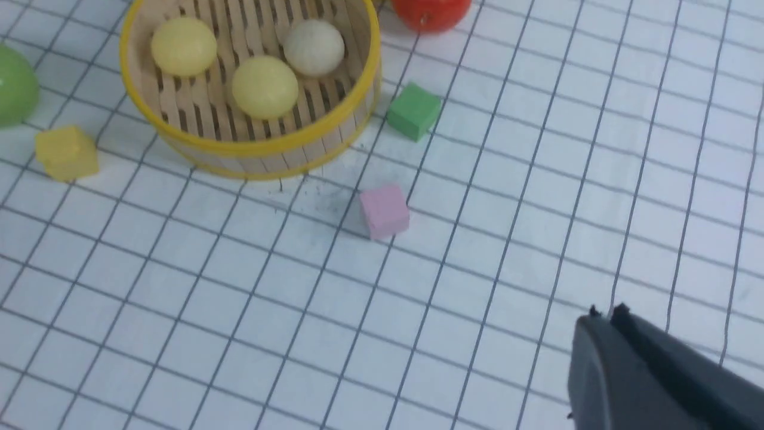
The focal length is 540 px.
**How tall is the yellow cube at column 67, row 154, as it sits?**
I'd say 0.036 metres.

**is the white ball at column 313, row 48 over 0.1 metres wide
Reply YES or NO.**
NO

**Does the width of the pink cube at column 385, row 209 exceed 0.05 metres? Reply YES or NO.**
NO

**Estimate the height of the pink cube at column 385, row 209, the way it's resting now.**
It's 0.037 metres tall.

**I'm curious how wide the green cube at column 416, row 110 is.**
Approximately 0.041 metres.

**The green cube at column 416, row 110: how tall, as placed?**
It's 0.033 metres tall.

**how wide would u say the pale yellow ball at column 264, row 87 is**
Best guess: 0.056 metres.

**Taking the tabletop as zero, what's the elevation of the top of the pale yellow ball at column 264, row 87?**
Its top is 0.062 metres up.

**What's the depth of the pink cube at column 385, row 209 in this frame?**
Roughly 0.443 metres.

